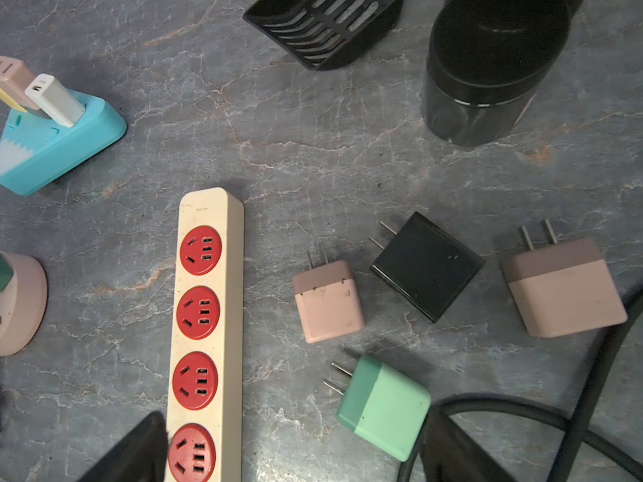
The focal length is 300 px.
With x growing to the right, is centre_x minus the black plug at pixel (426,264)'s x less than zero?
yes
Which sideways direction, left or right, would bring the gripper nearer to the green plug at pixel (384,406) as the camera sees it?
right
